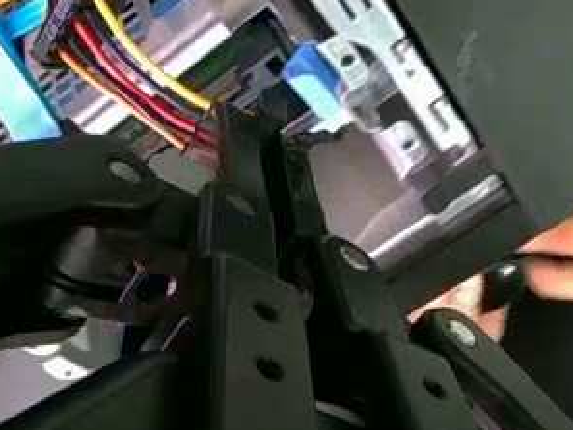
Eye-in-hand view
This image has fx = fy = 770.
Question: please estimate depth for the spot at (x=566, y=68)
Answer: 18.9 cm

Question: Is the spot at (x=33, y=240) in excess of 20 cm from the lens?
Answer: No

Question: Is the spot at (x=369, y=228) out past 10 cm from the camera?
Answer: Yes

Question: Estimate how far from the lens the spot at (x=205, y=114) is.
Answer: 15.6 cm

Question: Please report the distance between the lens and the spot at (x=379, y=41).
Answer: 17.2 cm

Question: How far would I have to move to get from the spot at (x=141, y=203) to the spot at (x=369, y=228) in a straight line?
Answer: 13.9 cm

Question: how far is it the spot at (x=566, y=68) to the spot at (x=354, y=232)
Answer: 8.3 cm

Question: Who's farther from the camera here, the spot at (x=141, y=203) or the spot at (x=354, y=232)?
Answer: The spot at (x=354, y=232)

